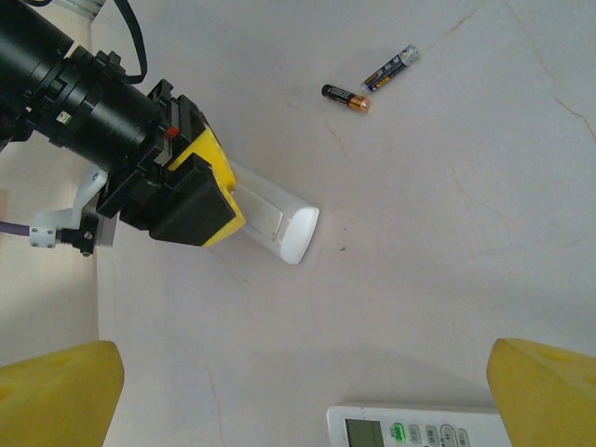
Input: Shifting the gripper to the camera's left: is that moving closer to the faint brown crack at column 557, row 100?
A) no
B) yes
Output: A
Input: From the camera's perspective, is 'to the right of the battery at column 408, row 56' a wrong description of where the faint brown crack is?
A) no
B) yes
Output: A
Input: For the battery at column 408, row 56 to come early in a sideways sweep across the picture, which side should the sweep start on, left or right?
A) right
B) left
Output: A
